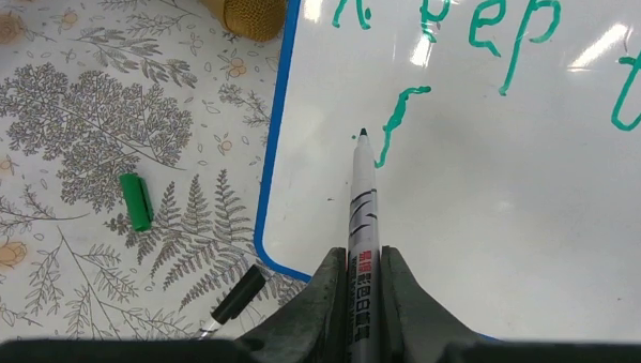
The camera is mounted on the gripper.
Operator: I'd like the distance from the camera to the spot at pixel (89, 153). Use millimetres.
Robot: 355 mm
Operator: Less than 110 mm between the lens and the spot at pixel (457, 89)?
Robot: no
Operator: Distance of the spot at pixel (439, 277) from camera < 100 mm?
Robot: no
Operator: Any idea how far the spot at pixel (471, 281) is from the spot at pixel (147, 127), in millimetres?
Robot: 257 mm
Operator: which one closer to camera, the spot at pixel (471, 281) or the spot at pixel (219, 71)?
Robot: the spot at pixel (471, 281)
